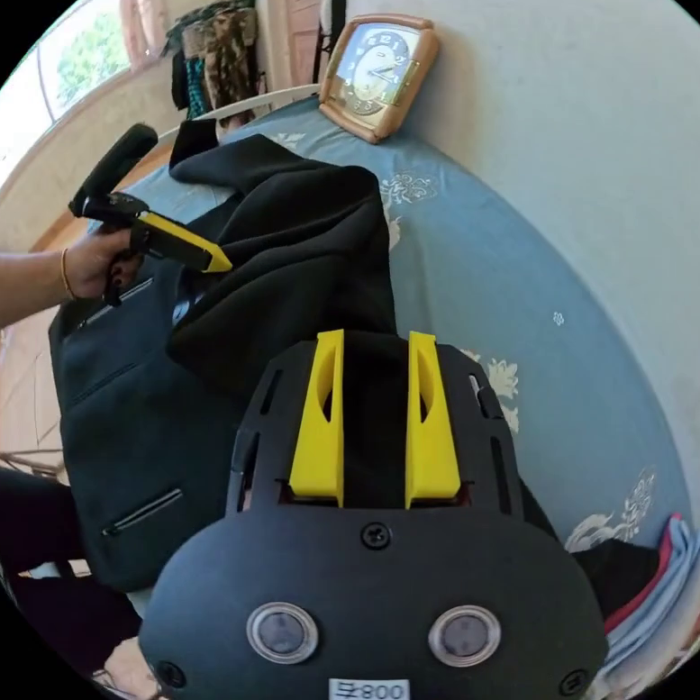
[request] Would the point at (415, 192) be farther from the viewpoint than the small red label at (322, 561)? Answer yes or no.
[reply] I don't see a small red label.
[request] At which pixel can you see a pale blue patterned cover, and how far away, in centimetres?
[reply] (518, 308), 28.3 cm
